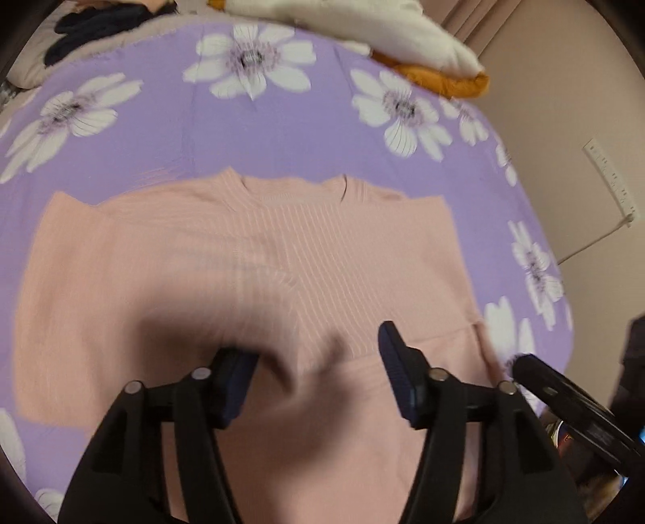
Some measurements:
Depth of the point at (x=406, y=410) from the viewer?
Around 71mm
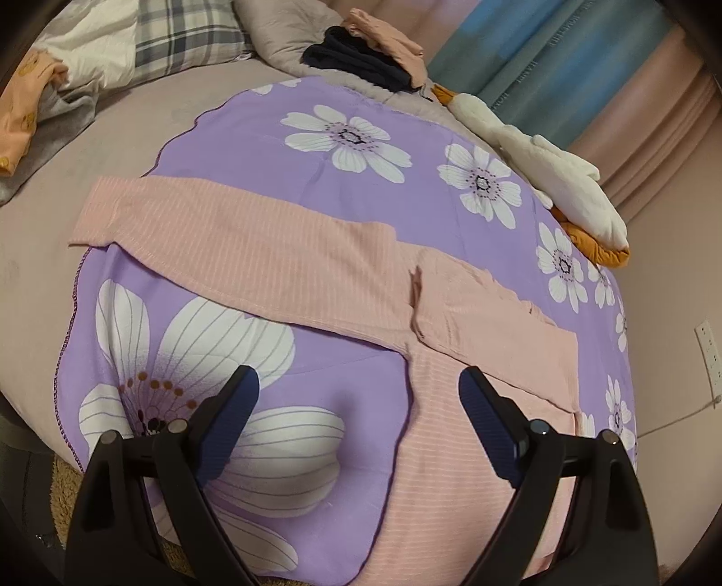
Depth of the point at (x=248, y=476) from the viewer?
Around 134mm
